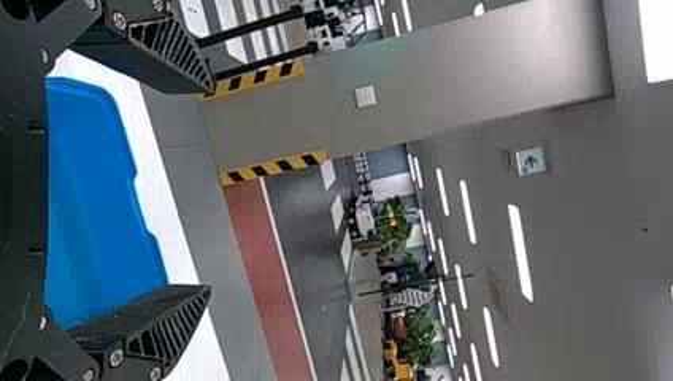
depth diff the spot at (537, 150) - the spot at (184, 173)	3.4 ft
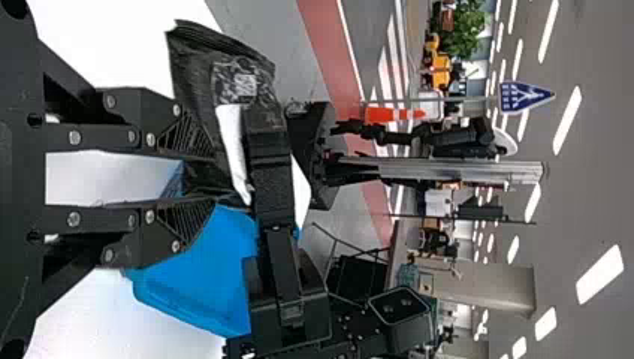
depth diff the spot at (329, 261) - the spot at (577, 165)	-4.2 ft
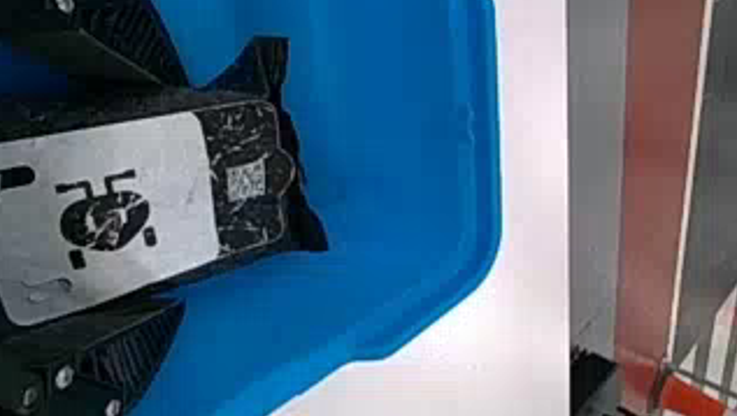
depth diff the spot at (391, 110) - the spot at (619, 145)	-6.6 ft
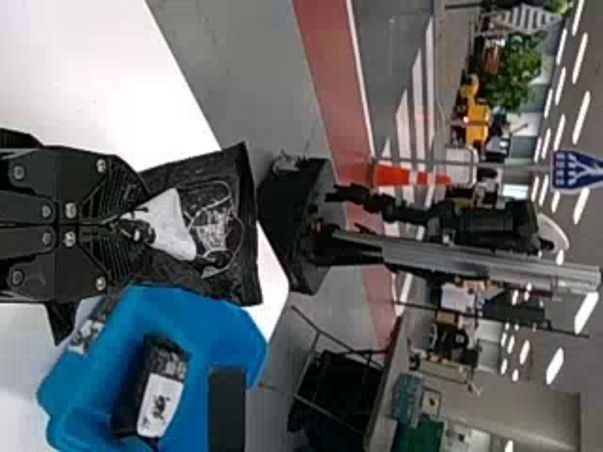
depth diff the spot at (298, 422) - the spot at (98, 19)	8.3 ft
